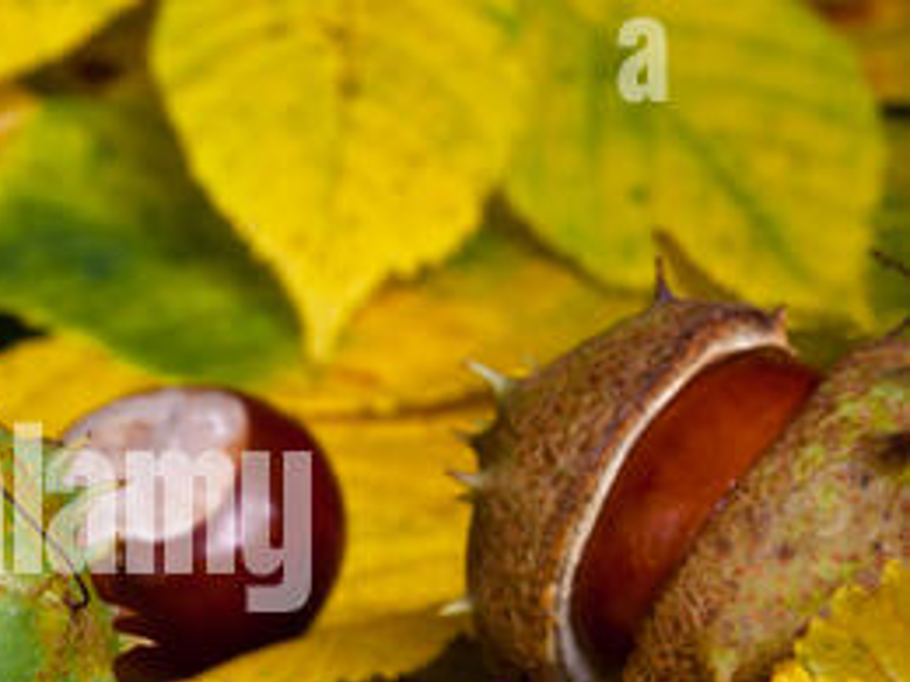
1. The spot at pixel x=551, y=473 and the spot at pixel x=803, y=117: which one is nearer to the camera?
The spot at pixel x=551, y=473
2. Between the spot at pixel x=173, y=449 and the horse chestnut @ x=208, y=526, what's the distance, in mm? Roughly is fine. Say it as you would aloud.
Ten millimetres
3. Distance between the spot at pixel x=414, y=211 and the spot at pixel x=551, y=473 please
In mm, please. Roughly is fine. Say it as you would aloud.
Fifty-eight millimetres
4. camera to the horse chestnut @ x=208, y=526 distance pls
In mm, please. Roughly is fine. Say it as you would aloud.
Three hundred twenty millimetres
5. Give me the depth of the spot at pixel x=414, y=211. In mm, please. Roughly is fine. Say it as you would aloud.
Three hundred thirty-five millimetres
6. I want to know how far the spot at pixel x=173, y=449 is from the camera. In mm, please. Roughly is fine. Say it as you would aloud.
Three hundred twenty-four millimetres
